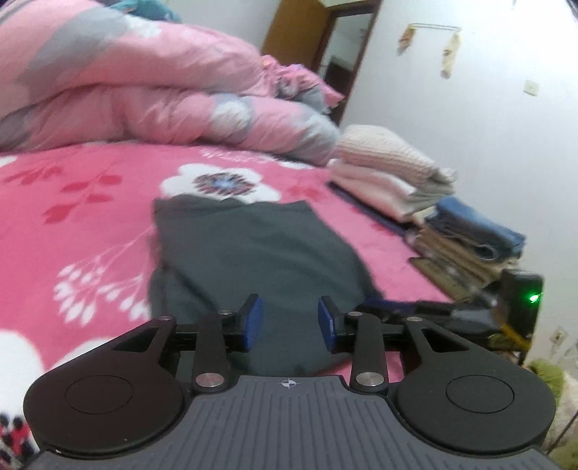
Camera-to-dark grey garment @ 252,253 range? Tell me briefly. -> 280 mm, roughly.
How much larger is the depth of the spot at 465,123 than that of the pink flowered bedspread @ 90,216? Tell me briefly. -> My estimate is 915 mm.
Give me the depth of the spot at 360,15. Tell me briefly. -> Depth: 1838 mm.
Find out if the spot at 146,337 is farther than 50 mm from the camera
True or false? -> True.
So how far away from us is the spot at 484,80 in this picture? Tell me briefly. -> Looks like 1040 mm.
Need the closer of the spot at 357,79 and the spot at 223,133 to the camera. Tell me briefly. -> Pretty sure it's the spot at 223,133.
Looking at this photo, what's the depth of the spot at 254,110? Tell me briefly. -> The spot at 254,110 sits about 746 mm away.
